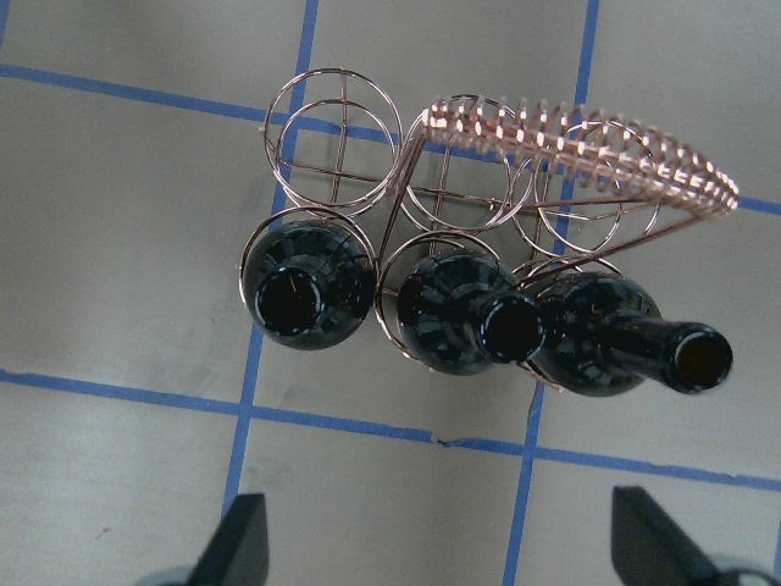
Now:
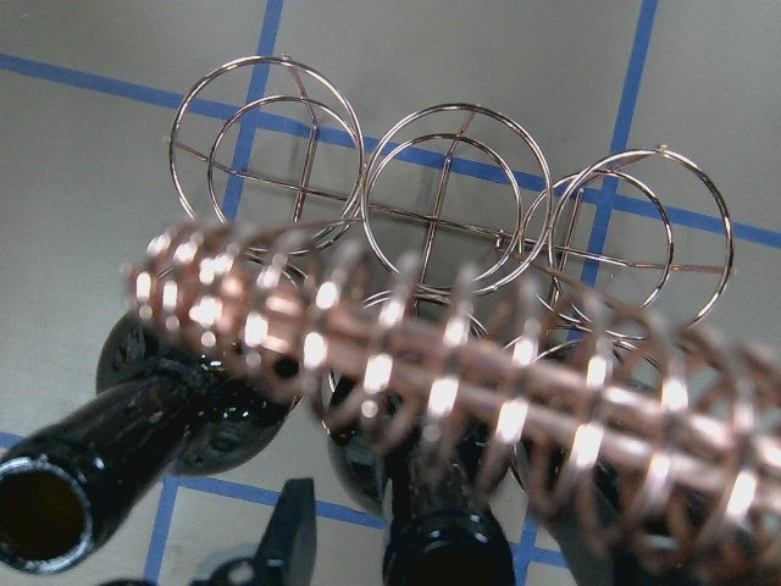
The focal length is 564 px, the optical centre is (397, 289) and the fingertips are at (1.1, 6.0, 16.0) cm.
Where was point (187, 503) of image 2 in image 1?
[258, 431]
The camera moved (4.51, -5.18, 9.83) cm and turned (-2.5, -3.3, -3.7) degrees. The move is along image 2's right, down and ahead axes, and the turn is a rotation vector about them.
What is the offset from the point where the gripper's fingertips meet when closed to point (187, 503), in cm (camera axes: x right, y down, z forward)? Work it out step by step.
Match in image 1: (258, 431)
Lens distortion: small
Without the rotation = (258, 431) rotated by (2.5, 3.3, 3.7) degrees = (285, 395)
Shift in y = 395 - 503 = -108 px
Pixels from centre = 395 - 289 = 106 px
Depth = (focal length · move down - pixels from centre · move ahead) / shift = (564 · (-5.18) - 106 · 9.83) / (-108) = (-2921.52 - 1041.98) / (-108) = -3963.5 / (-108) = 36.7 cm
Right of the camera = (x - centre x) · depth / focal length = (187 - 397) · 36.7 / 564 = -13.7 cm
Down from the camera = (y - centre y) · depth / focal length = (503 - 289) · 36.7 / 564 = 13.9 cm
From the fingertips = (right, down, depth) - fingertips = (-13.7, 13.9, 36.7) - (1.1, 6.0, 16.0) = (-14.8, 7.9, 20.7) cm
Between the fingers? no
